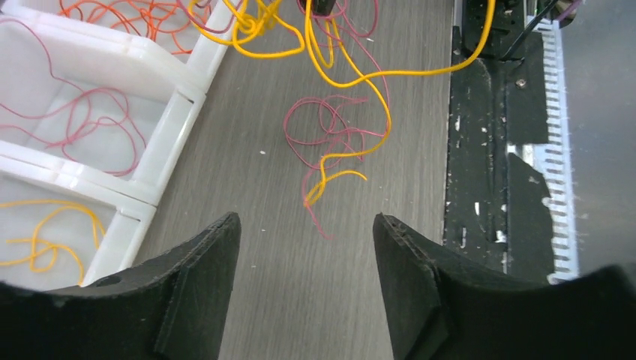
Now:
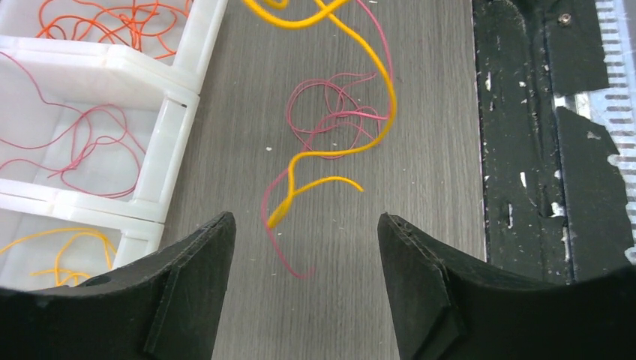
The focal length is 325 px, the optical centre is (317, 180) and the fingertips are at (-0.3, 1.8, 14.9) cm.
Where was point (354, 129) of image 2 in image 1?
[342, 146]
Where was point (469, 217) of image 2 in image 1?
[430, 235]
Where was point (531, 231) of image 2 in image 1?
[479, 252]
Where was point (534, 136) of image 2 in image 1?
[489, 174]
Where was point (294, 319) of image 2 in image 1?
[268, 309]
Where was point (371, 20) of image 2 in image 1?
[367, 56]
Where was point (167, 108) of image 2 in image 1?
[175, 101]
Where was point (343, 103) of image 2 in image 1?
[335, 122]
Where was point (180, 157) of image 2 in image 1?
[180, 148]
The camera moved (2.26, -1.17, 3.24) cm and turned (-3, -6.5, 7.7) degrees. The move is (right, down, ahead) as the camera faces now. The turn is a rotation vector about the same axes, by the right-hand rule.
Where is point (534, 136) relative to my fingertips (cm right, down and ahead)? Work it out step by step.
Same point in image 1: (489, 174)
Lens distortion: small
Corrected for the turn = (489, 174) rotated by (3, 6.5, -7.7) degrees = (536, 129)
Disparity in y = 129 - 136 = -7 px, too small to triangulate
Depth by eye: about 27.8 cm
Right of the camera = (x - centre x) * depth / focal length = (534 - 317) * 27.8 / 325 = 18.6 cm
Down from the camera = (y - centre y) * depth / focal length = (136 - 180) * 27.8 / 325 = -3.8 cm
Offset = (right, down, depth) - fingertips = (18.6, -3.8, 27.8) - (-0.3, 1.8, 14.9) = (18.9, -5.6, 12.9) cm
Between the fingers? no
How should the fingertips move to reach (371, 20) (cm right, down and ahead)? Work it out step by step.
Same point in image 1: (367, 56)
Lens distortion: small, but the shift is too small to rely on once the turn is undone
Depth by eye: about 32.7 cm
Right of the camera = (x - centre x) * depth / focal length = (371 - 317) * 32.7 / 325 = 5.4 cm
Down from the camera = (y - centre y) * depth / focal length = (20 - 180) * 32.7 / 325 = -16.1 cm
Offset = (right, down, depth) - fingertips = (5.4, -16.1, 32.7) - (-0.3, 1.8, 14.9) = (5.7, -17.9, 17.8) cm
Between the fingers? no
